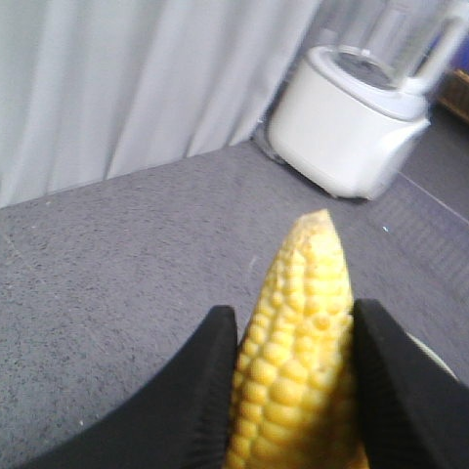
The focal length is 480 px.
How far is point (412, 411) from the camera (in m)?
0.071
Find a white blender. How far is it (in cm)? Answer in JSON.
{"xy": [348, 121], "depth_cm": 72.5}
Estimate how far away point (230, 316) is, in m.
0.108
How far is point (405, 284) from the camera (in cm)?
74.1
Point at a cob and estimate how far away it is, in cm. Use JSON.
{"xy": [294, 383], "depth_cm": 9.5}
